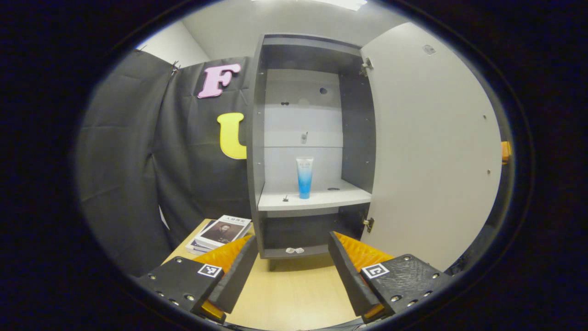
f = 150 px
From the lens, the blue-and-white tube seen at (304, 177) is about 433 mm away.
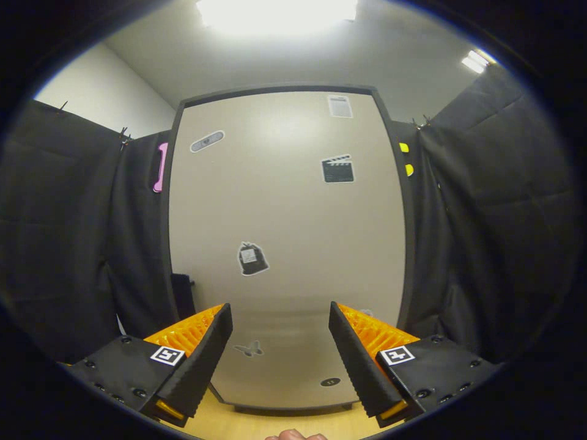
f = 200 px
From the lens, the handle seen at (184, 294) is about 164 mm away.
